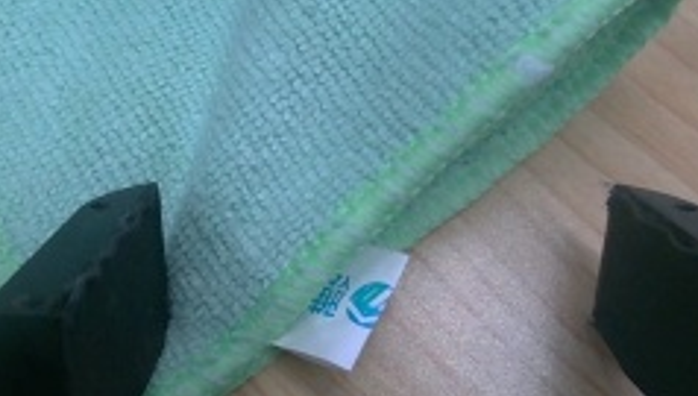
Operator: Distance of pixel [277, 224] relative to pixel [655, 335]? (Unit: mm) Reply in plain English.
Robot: roughly 50 millimetres
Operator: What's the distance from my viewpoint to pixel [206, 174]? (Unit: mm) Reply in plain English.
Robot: Roughly 95 millimetres from the viewpoint.
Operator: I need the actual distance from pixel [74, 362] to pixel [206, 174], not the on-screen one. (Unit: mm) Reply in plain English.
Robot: I get 39 millimetres.
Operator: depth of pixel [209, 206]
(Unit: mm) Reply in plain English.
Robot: Estimated at 93 millimetres.
